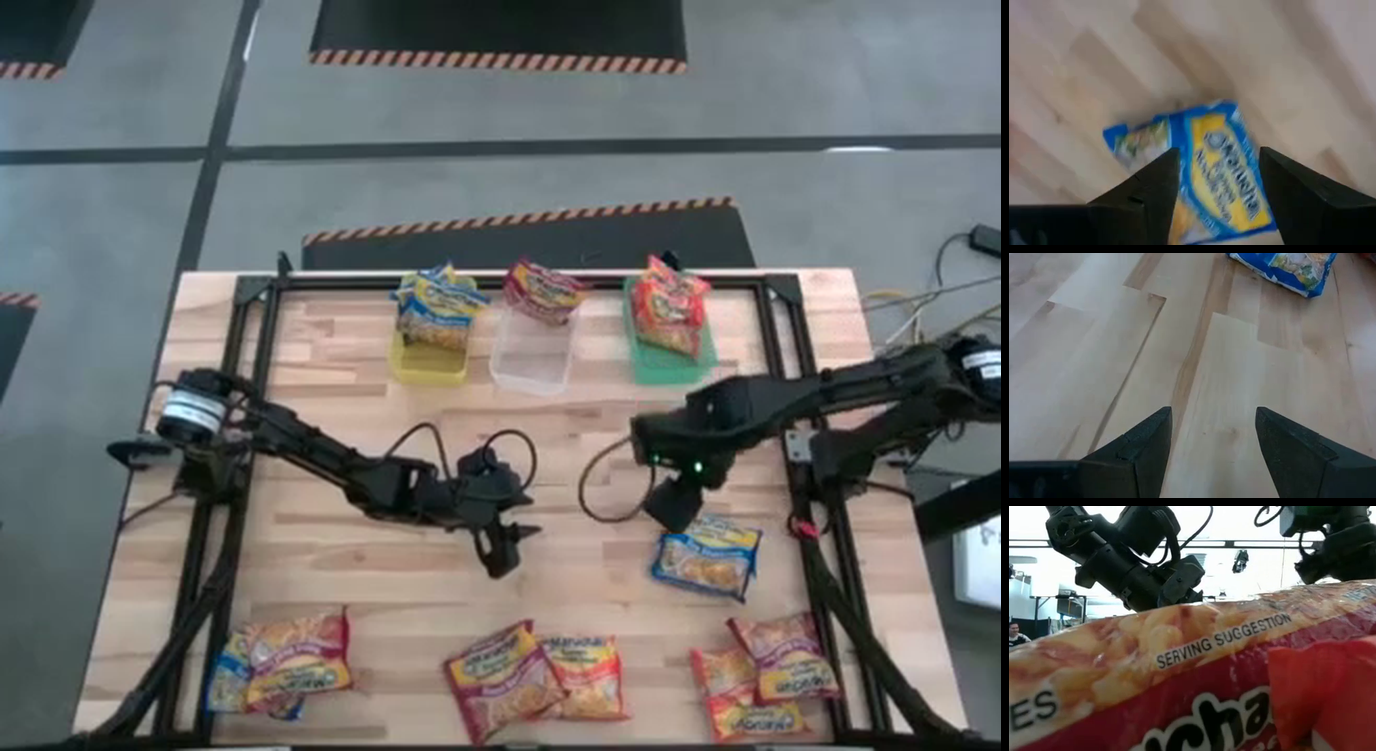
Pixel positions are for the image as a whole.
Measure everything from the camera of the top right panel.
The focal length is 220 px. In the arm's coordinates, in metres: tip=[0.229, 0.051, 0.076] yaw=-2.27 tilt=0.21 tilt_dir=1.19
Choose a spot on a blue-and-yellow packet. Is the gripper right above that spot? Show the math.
Blue-and-yellow packet: at (1205, 167)
Where the gripper would land: (1235, 111)
Error right in the image ≈ -0.020 m
Error up in the image ≈ -0.044 m
Image right, in the arm's axes = (cos(yaw), sin(yaw)) = (cos(-2.27), sin(-2.27)) = (-0.644, -0.765)
Image up, in the arm's axes = (-sin(yaw), cos(yaw)) = (0.765, -0.644)
Move = error right * image right + error up * image up = -0.020 * (-0.644, -0.765) + (-0.044) * (0.765, -0.644) = (-0.021, 0.044) m
Target = tip + move = (0.229, 0.051) + (-0.021, 0.044) = (0.208, 0.095) m
Distance to move = sqrt((-0.021)^2 + 0.044^2) = 0.049 m
Lined up (within 0.02 m)? 0.049 >= 0.02, so no
